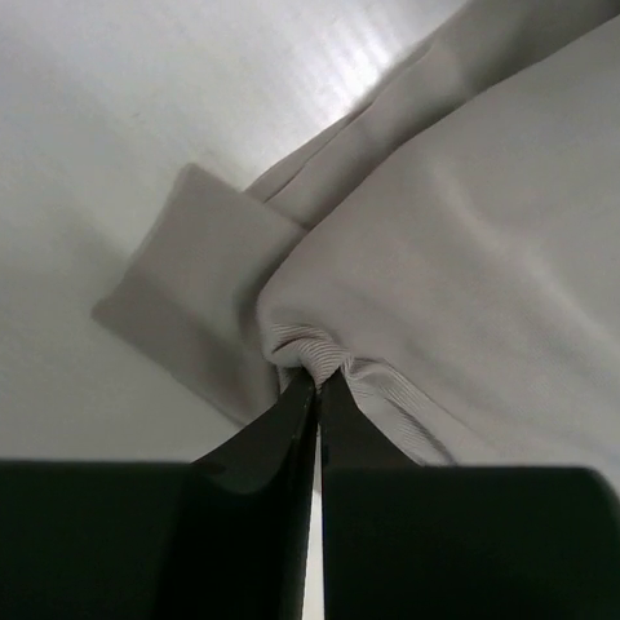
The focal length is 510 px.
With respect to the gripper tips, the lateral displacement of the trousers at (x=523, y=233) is 6.3 centimeters to the right.
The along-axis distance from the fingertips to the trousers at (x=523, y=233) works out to 4.0 centimeters.
